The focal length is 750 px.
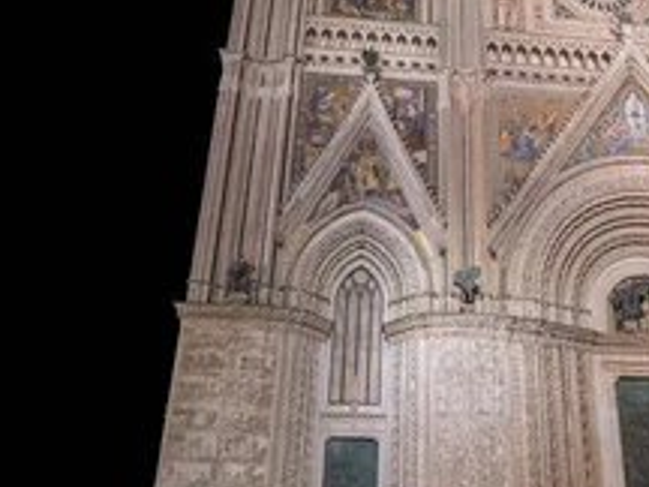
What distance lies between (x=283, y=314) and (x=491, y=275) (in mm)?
4561

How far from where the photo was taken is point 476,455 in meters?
14.7

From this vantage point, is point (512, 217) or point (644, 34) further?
point (644, 34)

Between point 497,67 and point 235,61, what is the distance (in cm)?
656

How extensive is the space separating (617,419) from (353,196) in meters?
7.95

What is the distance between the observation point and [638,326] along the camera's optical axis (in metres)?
17.3

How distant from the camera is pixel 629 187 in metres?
17.4

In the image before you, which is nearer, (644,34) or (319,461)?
(319,461)

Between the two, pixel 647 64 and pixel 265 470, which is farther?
pixel 647 64

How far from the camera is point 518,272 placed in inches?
645

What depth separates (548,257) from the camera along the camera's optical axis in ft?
55.2

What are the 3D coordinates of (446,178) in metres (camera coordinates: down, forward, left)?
(-1.55, 17.15, -2.95)

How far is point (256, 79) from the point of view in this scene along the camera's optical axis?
18273 millimetres

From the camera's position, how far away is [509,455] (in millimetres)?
14707

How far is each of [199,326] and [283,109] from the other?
18.2 ft

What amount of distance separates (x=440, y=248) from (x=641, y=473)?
6.79m

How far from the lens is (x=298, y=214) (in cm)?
1712

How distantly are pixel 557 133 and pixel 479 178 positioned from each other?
2.75 metres

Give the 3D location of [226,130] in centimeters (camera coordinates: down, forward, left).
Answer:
(-266, 1765, 208)

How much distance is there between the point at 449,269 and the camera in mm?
16222

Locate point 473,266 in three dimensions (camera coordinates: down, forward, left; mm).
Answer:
(449, 15843, -3314)
